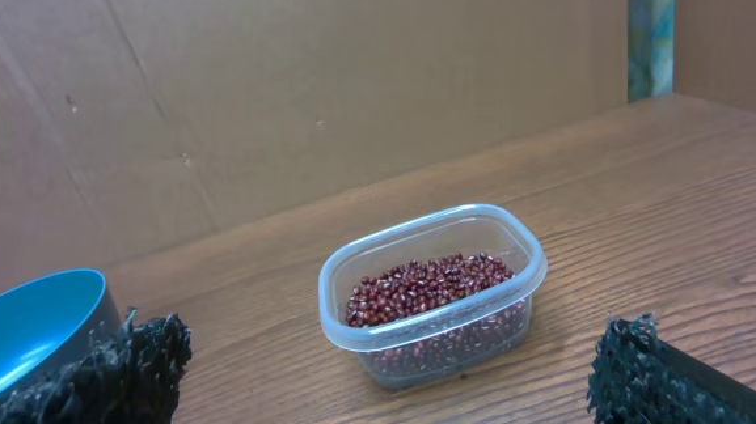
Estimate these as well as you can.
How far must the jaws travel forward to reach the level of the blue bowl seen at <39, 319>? 8.6 inches
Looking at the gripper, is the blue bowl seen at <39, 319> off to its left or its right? left
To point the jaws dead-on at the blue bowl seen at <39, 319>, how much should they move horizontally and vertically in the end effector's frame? 12.6 inches to the left; 7.6 inches down
